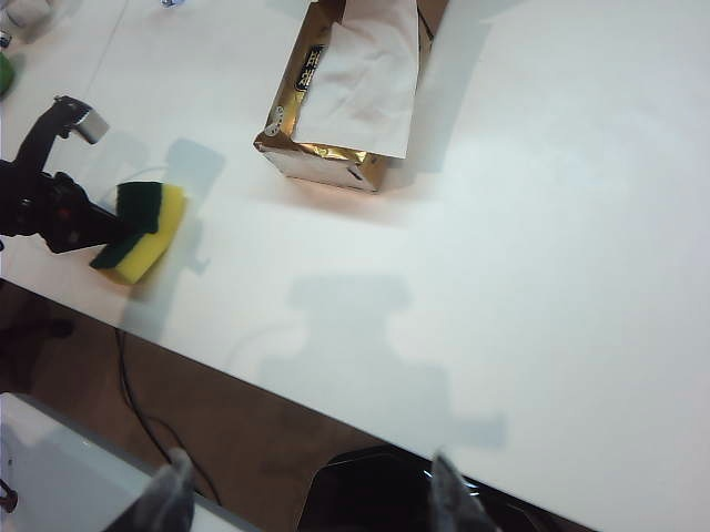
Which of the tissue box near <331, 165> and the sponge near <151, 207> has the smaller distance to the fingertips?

The tissue box.

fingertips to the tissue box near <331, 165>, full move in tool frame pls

0.8 inches to the left / 2.1 inches down / 11.9 inches forward.

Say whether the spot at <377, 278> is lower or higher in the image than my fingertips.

Higher.

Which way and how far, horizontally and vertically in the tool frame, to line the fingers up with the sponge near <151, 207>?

7.9 inches to the left / 5.0 inches down.

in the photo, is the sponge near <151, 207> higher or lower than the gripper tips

Higher.

